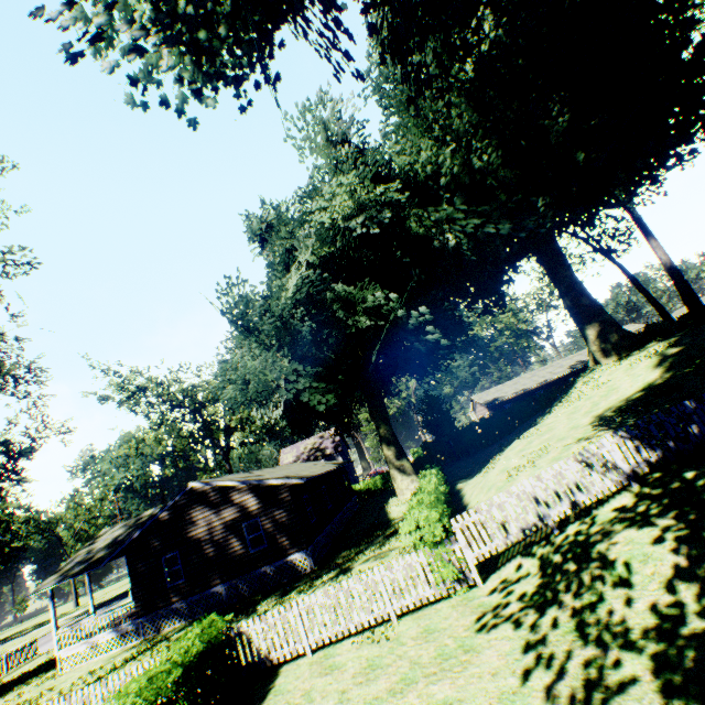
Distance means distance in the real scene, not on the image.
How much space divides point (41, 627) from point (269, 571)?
5923 cm

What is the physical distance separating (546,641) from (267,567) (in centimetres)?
1615

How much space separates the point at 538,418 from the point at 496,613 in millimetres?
22741

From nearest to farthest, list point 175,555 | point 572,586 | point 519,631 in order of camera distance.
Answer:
1. point 519,631
2. point 572,586
3. point 175,555

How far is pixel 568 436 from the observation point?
16.0 m

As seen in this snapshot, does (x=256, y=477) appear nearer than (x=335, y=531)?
Yes

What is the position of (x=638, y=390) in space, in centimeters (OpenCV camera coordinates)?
(1396, 186, 1722)

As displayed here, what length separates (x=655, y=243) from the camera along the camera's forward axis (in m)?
23.3

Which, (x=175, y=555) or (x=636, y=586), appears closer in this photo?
(x=636, y=586)

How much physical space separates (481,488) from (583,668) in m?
12.1

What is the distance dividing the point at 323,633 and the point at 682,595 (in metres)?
8.24

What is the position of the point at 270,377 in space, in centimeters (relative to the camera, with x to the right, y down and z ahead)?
(-607, 183, 2606)

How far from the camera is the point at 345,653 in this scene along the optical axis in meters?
9.00

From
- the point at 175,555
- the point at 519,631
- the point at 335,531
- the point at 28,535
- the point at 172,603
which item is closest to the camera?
the point at 519,631

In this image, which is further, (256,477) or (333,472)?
(333,472)

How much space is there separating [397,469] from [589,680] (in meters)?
22.7

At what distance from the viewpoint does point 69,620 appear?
1694 inches

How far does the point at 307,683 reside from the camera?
330 inches

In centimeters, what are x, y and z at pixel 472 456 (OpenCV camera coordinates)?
(1318, 1148, 3888)

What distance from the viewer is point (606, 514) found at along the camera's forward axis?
930 cm

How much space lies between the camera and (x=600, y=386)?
20578 millimetres

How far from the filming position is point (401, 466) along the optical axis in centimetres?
2753

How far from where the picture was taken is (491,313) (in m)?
31.4
